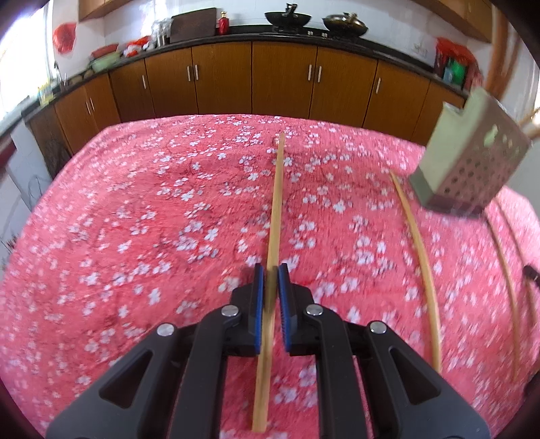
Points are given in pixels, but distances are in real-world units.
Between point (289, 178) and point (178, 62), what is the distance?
1.402 metres

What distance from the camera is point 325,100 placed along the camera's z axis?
113.3 cm

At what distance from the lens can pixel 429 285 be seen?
0.120 meters

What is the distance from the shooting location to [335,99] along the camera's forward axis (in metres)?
1.118

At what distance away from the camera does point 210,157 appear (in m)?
0.205

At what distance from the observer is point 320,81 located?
1.037 m

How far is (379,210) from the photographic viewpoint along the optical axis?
17.0cm

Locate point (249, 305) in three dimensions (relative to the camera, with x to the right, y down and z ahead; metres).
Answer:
(-0.008, 0.036, 0.084)

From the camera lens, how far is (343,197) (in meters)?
0.178

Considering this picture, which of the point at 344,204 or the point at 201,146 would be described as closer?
the point at 344,204

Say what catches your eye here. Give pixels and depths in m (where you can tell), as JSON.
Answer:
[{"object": "grey perforated utensil holder", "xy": [473, 162]}, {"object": "bamboo chopstick", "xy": [276, 202], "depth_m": 0.166}]

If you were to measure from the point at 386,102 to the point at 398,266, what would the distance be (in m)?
1.405

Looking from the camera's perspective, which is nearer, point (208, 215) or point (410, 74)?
point (208, 215)

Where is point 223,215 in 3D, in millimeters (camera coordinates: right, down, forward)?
(-35, -4, 159)

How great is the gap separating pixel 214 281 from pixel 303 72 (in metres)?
1.304

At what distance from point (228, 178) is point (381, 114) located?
1411 millimetres

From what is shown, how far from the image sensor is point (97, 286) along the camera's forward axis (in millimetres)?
111

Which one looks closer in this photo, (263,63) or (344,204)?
(344,204)
